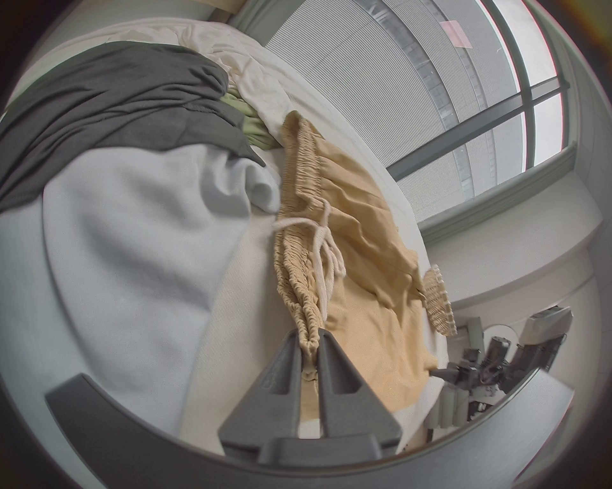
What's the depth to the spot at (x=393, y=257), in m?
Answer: 0.205 metres
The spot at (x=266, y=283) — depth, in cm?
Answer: 13.6 centimetres
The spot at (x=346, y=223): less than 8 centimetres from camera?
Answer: No
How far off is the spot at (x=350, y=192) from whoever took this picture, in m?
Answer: 0.193 metres
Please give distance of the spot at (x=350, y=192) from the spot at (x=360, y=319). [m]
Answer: 0.161 metres
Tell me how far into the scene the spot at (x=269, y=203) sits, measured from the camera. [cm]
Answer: 14.8 centimetres
